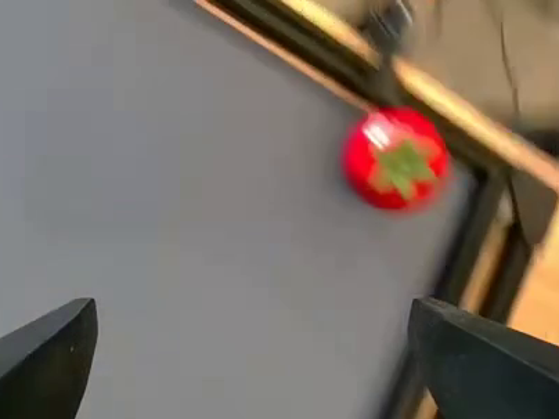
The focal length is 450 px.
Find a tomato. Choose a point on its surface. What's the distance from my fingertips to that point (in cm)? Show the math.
Where the fingertips would meet: at (268, 325), depth ≈ 10.9 cm
Tomato: at (396, 161), depth ≈ 30.8 cm
Ahead = object depth - fingertip depth = 30.8 - 10.9 = 19.9 cm
Right of the fingertips ≈ 10.8 cm
Down from the fingertips ≈ -8.0 cm
Distance = sqrt(ahead^2 + right^2 + down^2) = sqrt(19.9^2 + 10.8^2 + (-8.0)^2) = 24.0 cm
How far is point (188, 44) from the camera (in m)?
0.318
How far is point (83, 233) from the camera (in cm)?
30.5
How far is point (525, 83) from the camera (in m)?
1.476
